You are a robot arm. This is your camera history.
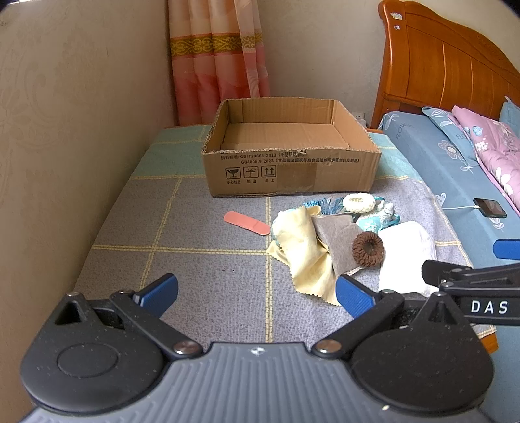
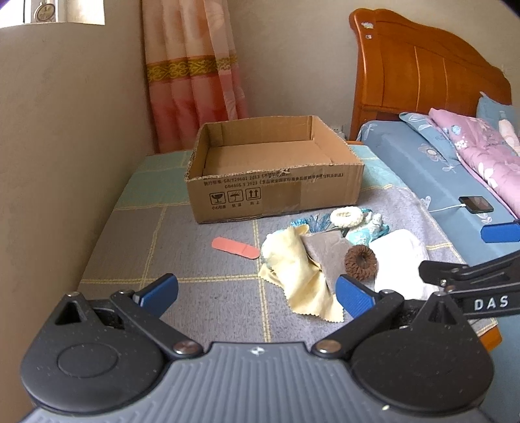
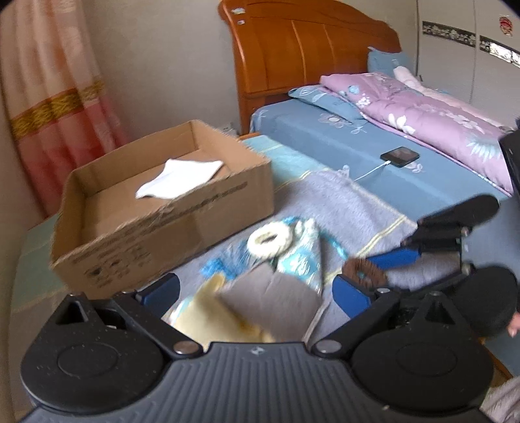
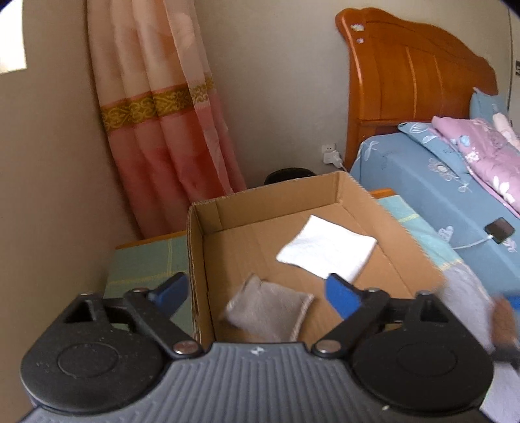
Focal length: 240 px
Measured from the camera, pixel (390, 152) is 83 centimetres away.
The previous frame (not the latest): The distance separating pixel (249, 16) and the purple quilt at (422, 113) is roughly 87 centimetres.
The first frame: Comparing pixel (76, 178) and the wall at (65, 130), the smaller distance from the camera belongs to the wall at (65, 130).
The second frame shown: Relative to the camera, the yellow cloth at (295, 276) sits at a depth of 24 centimetres.
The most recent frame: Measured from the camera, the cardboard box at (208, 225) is 37 centimetres away.
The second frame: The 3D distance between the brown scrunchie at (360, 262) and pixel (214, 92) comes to 70 centimetres.
